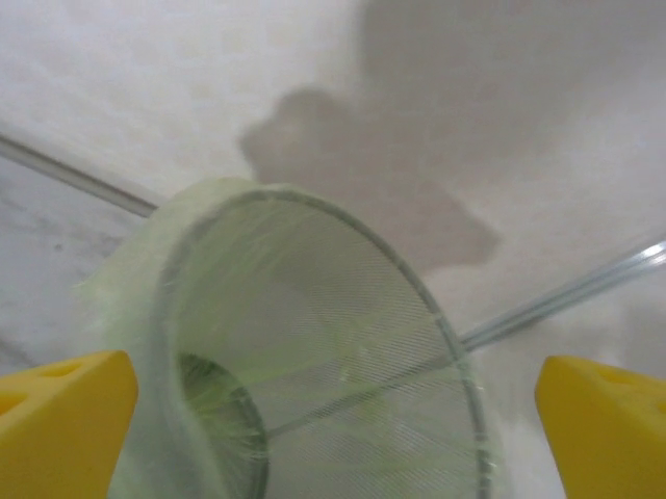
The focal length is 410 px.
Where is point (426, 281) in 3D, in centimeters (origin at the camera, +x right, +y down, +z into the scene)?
(17.8, 6.3, 76.7)

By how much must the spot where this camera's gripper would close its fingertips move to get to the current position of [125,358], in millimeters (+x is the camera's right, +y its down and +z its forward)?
(-48, -5, -3)

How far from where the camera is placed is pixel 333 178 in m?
0.561

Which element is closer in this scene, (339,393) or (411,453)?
(411,453)

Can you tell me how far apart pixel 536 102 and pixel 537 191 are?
161 mm

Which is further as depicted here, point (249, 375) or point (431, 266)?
point (431, 266)

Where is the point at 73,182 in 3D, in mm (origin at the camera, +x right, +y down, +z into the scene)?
(-323, -82, 504)

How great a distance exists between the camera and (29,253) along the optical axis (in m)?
0.426

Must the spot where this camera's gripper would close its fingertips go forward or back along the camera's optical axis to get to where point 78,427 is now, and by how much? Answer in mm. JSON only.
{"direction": "back", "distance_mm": 19}

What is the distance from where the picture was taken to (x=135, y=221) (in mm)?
536

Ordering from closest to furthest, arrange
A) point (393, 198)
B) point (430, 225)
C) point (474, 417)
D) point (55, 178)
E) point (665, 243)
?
1. point (474, 417)
2. point (55, 178)
3. point (393, 198)
4. point (430, 225)
5. point (665, 243)

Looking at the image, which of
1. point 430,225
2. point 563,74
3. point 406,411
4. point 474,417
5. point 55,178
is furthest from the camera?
point 430,225

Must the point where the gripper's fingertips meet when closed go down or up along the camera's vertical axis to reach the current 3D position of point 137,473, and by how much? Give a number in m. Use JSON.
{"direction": "down", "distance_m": 0.055}

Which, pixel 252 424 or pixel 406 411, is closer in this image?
pixel 406 411

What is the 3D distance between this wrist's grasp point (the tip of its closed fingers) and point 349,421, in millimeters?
335

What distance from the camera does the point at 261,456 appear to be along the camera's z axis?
463 millimetres

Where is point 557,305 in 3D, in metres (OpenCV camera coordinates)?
(0.455, 0.116, 0.816)

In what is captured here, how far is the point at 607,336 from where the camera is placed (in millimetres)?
743

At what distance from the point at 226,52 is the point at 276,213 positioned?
0.225m

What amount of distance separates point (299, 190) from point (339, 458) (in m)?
0.259

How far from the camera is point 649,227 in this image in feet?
2.235

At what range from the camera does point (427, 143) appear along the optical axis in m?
0.523

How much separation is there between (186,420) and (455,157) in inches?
18.89

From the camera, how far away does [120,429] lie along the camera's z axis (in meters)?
0.090

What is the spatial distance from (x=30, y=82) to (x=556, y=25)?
560mm

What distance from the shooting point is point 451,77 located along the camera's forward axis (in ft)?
1.486

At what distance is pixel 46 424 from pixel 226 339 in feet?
1.290
